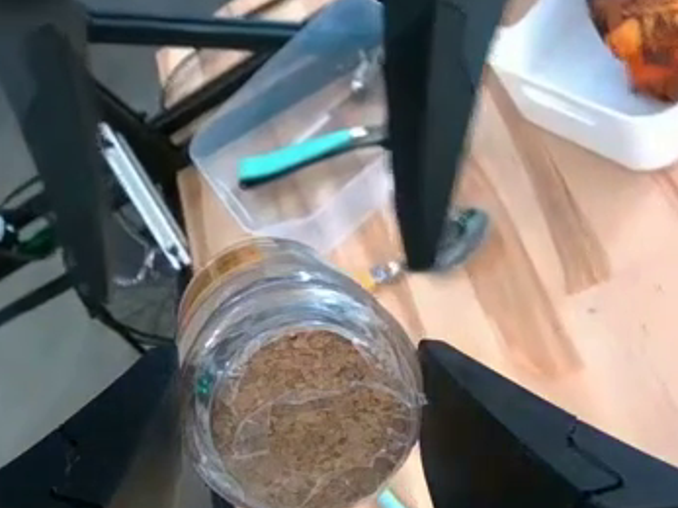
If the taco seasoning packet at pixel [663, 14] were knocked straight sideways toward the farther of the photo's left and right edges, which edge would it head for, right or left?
Left

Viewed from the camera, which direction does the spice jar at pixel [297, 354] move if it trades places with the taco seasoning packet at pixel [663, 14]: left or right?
Right

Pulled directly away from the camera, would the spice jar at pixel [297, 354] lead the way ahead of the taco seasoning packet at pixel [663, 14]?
No

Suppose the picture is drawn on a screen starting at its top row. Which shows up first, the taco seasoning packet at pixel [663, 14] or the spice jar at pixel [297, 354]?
The taco seasoning packet

